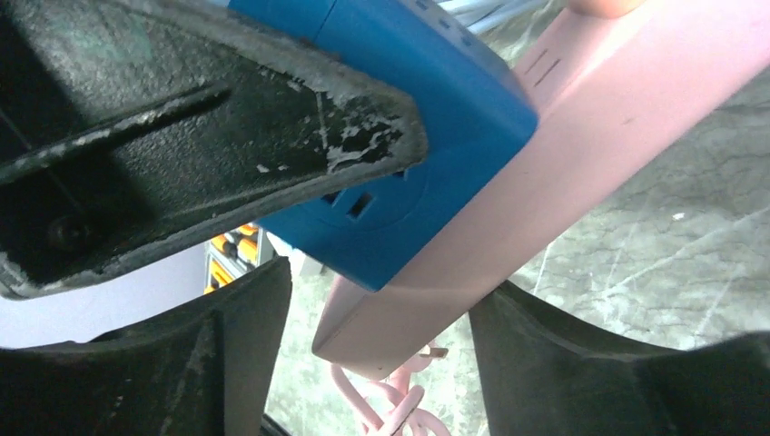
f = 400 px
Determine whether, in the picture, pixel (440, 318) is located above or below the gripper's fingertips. Pixel (440, 318) appears below the gripper's fingertips in the picture.
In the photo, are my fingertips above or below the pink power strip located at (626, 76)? The fingertips appear below the pink power strip located at (626, 76) in the photo.
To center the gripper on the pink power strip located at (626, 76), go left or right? Right, judging by the image.
